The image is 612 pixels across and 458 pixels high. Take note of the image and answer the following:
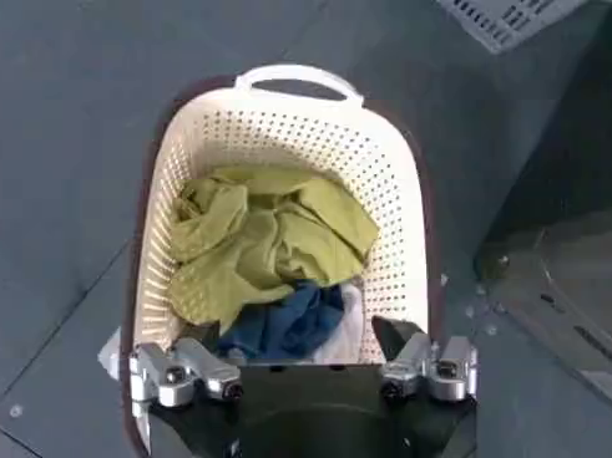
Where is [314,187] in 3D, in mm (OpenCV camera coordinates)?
(10, -55, 548)

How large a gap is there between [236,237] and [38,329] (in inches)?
11.38

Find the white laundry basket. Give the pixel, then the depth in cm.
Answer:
[269,106], 46.4 cm

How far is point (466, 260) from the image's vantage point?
0.693m

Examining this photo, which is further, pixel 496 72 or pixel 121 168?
pixel 496 72

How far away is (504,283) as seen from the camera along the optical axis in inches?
25.21

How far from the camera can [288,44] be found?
714 millimetres

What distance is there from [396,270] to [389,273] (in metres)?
0.017

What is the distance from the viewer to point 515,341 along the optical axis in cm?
67.7

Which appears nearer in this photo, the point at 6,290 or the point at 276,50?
the point at 6,290

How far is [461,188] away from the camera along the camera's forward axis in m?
0.727

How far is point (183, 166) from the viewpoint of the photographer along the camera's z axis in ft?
1.623

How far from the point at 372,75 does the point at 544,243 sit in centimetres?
39.5

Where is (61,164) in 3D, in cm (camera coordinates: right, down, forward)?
(-35.0, -9.2, 56.8)

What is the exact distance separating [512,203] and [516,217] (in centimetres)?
2.7

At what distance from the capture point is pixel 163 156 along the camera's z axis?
40.3 cm

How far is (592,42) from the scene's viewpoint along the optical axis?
0.906 meters
